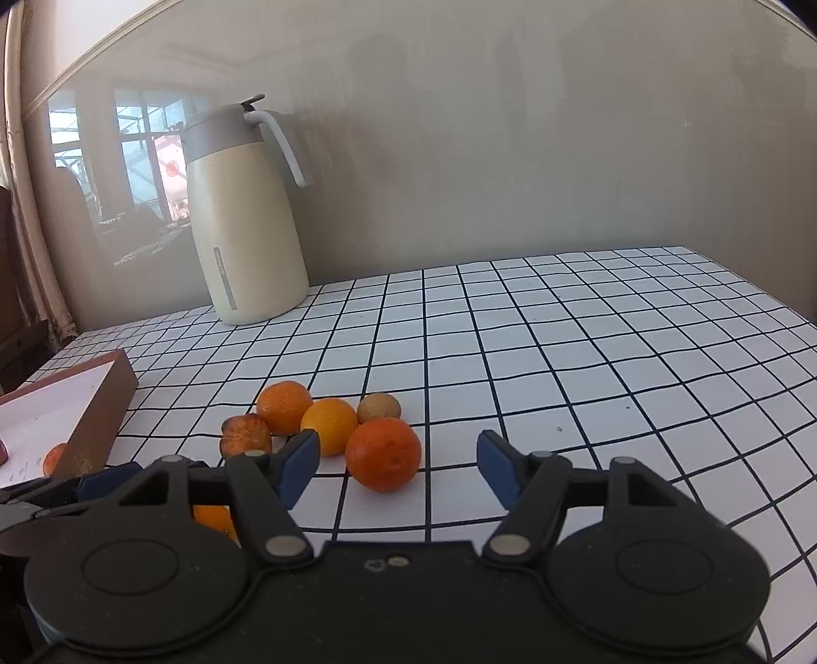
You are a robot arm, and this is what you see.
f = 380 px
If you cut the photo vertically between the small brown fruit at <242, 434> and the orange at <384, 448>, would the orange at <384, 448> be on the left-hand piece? no
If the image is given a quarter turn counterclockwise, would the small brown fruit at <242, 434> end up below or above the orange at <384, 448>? below
